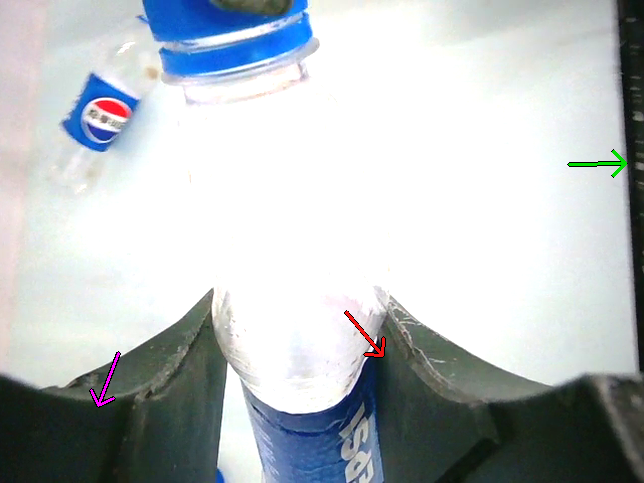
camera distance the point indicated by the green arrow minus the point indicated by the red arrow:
17.3 centimetres
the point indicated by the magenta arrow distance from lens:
4.8 centimetres
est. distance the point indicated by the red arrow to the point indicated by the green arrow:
26.3 centimetres
